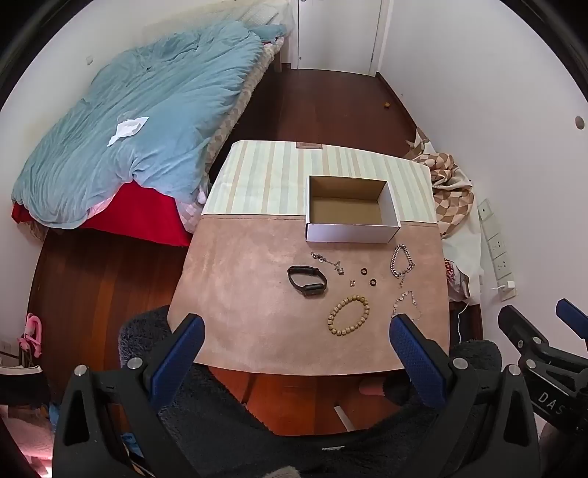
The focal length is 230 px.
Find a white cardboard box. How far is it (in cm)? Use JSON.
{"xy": [346, 210], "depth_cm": 49.2}
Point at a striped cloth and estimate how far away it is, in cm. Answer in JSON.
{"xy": [262, 176], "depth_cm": 53.6}
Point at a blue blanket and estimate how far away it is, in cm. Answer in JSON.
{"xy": [184, 80], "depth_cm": 60.6}
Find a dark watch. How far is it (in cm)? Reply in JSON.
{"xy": [311, 289], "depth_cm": 38.6}
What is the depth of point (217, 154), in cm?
65.6
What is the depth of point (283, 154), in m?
0.572
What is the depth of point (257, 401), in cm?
67.1
